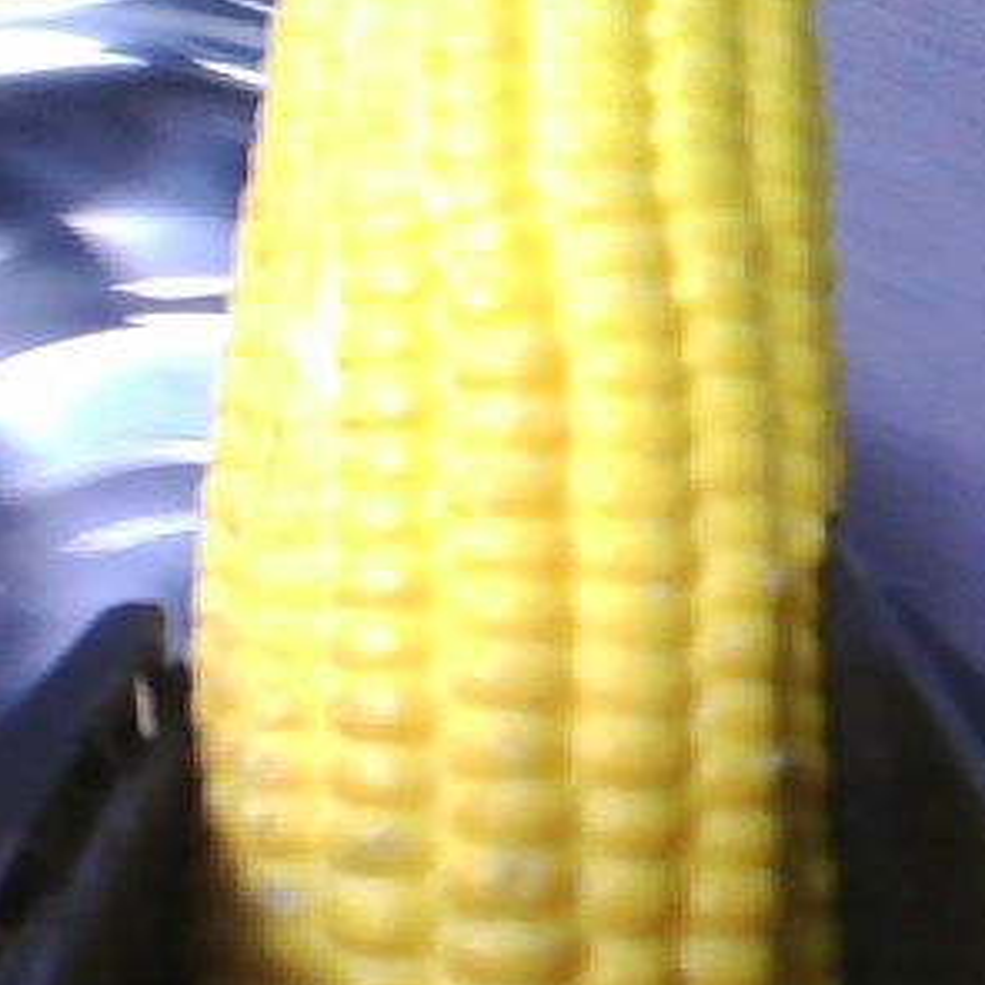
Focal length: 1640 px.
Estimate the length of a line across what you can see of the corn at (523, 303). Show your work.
True size ≈ 3.7 cm
Edge pixels: (235, 303), (826, 303)
Size in pixels = 826 − 235 = 591 px
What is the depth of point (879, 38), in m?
0.43
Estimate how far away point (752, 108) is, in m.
0.10
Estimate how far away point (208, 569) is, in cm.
10.0
